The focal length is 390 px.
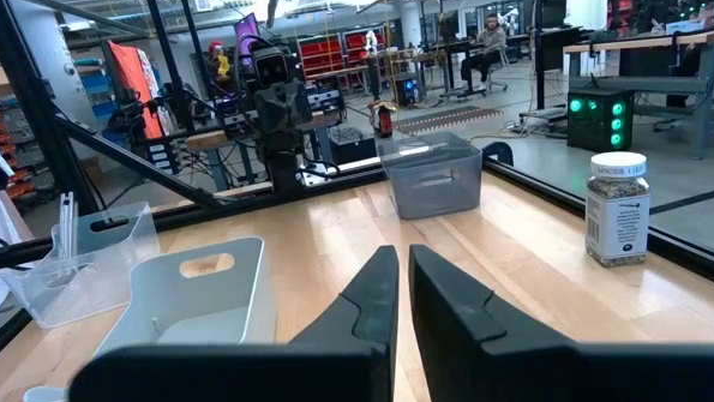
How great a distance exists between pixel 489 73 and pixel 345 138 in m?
2.83

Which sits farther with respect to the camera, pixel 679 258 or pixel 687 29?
pixel 687 29

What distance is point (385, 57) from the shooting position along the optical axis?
441.6 cm

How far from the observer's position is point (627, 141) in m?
3.26

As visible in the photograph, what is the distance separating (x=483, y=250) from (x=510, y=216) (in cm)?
9.9

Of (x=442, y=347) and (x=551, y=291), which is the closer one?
(x=442, y=347)

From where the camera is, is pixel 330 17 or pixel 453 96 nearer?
pixel 330 17

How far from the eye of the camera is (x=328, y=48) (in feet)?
13.71

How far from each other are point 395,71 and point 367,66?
446 millimetres

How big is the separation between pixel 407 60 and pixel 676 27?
2.47 m

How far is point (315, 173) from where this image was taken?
2.678 feet

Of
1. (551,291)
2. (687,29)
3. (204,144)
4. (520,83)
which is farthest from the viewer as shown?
(520,83)

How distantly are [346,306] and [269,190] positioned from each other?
2.483ft

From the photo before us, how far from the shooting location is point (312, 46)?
163.01 inches

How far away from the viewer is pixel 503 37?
4.54 m

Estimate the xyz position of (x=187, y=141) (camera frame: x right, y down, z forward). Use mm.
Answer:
(-943, -335, 2187)

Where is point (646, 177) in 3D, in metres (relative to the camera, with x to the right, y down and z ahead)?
(2.019, -0.168, 2.691)

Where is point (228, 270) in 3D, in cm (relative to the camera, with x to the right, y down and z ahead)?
(-13.7, 7.4, 42.1)

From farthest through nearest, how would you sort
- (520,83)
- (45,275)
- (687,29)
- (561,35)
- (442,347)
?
(520,83) → (561,35) → (687,29) → (45,275) → (442,347)

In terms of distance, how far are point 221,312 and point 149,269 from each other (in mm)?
89

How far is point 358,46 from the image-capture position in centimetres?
430.2

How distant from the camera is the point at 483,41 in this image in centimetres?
464.0

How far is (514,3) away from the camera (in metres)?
4.58
